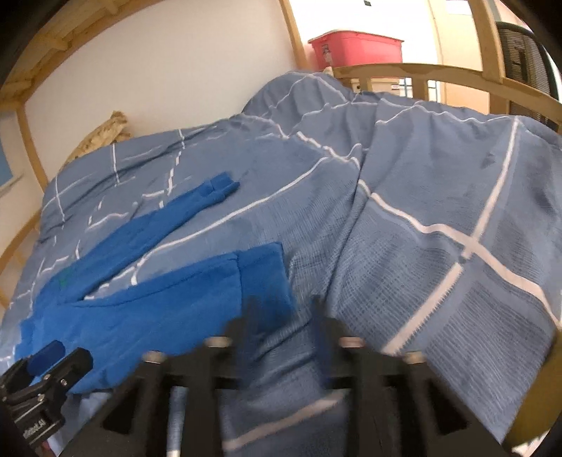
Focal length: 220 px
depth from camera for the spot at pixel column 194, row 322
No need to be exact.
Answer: 13 cm
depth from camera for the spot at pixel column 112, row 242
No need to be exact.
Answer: 33 cm
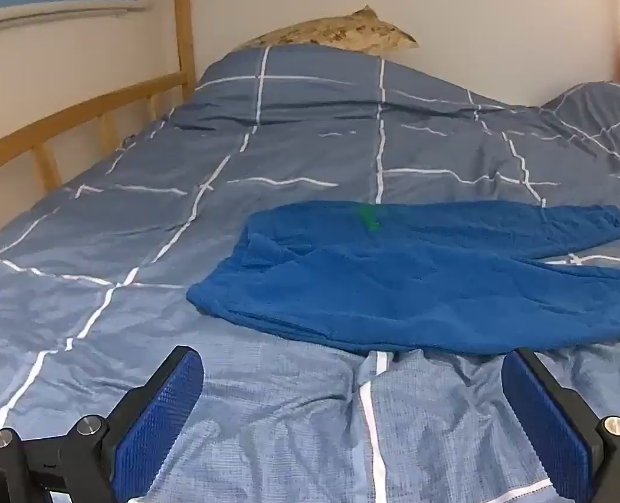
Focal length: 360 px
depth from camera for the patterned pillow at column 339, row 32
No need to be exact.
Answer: 92 cm
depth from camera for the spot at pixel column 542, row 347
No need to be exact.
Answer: 27 cm
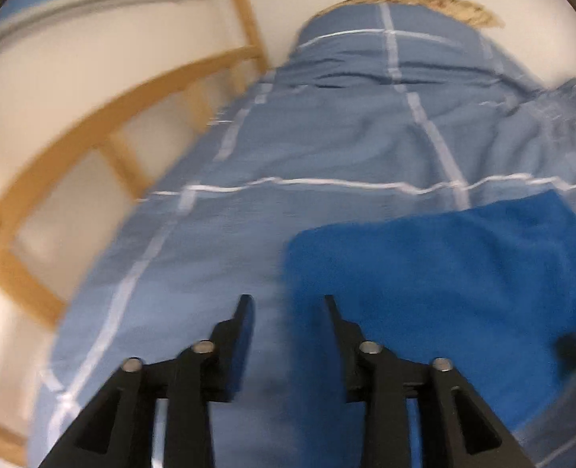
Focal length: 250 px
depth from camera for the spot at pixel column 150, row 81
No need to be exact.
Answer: 36 cm
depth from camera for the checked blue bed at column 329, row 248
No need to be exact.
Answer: 14 cm
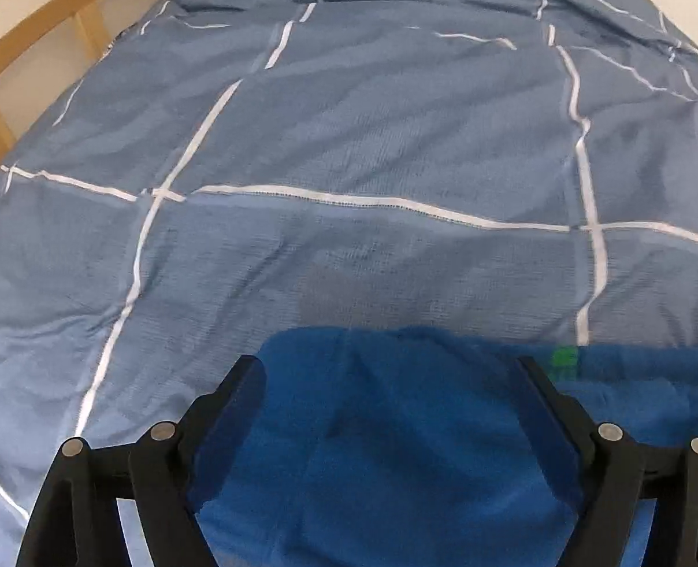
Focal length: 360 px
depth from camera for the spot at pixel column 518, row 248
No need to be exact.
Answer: 20 cm
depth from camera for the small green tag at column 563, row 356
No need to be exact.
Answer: 17 cm
